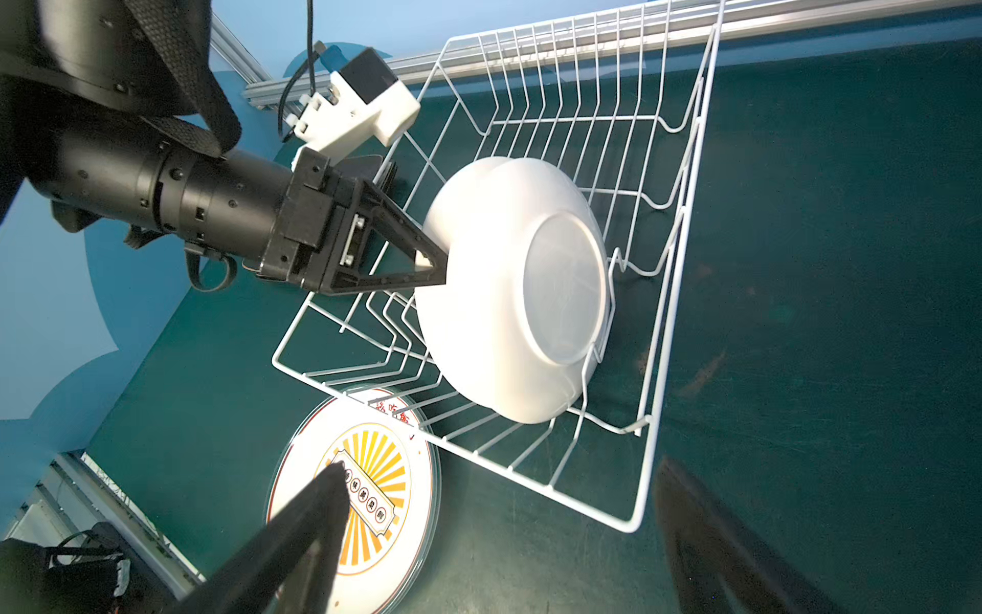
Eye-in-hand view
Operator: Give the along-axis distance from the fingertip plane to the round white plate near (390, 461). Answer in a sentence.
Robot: In the gripper's forward direction, the gap from the tips to the round white plate near (390, 461) measures 18 cm.
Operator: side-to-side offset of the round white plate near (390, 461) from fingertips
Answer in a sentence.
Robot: Lining my fingers up with the round white plate near (390, 461) takes a sideways move of 10 cm to the left.
